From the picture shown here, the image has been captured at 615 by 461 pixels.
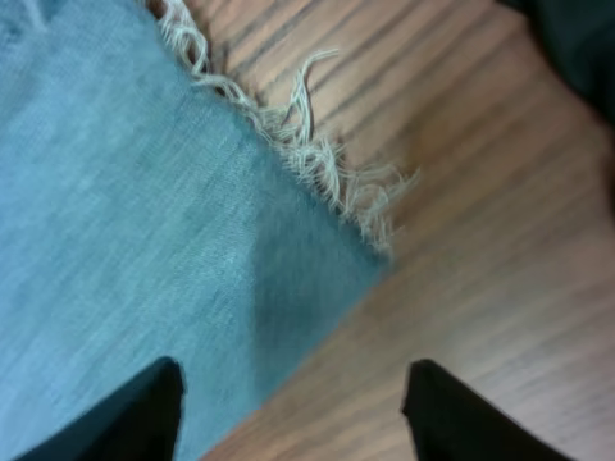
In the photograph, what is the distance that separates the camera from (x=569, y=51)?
0.108 m

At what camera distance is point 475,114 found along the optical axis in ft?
0.398

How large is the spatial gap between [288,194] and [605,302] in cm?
10.3

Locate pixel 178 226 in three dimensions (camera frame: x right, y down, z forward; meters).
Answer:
(-0.045, -0.002, 0.144)

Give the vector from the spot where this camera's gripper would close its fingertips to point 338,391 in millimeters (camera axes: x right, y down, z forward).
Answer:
(15, 24, 56)

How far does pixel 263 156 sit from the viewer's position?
0.438ft

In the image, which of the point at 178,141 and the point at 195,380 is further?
the point at 195,380

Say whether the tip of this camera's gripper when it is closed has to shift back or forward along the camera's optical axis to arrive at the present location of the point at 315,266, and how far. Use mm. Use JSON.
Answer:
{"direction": "forward", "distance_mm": 45}

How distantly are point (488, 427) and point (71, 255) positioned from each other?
0.149 metres

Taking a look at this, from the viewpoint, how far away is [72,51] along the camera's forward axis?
0.134m

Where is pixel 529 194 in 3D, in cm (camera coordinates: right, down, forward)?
(6.6, -1.1, 12.5)

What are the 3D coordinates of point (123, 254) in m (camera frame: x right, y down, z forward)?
(-0.067, 0.009, 0.150)

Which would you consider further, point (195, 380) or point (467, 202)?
point (195, 380)

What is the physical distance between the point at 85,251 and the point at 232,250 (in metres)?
0.058

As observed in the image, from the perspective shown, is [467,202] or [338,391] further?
[338,391]

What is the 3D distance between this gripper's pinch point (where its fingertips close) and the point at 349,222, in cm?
5.7

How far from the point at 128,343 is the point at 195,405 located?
0.036 metres

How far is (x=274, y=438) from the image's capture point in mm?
160

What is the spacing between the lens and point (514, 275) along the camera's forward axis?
13.1 cm

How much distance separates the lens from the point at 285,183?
13.4 centimetres

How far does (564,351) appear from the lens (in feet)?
0.443

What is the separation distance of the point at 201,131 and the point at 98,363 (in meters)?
0.104

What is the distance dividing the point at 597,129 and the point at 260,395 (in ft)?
0.456

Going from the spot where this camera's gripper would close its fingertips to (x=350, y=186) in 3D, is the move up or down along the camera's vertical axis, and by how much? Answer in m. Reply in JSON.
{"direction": "up", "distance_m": 0.048}

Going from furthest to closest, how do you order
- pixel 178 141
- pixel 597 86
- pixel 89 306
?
pixel 89 306
pixel 178 141
pixel 597 86

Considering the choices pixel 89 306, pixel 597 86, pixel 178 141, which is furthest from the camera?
pixel 89 306

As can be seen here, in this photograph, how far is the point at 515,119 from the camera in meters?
0.120
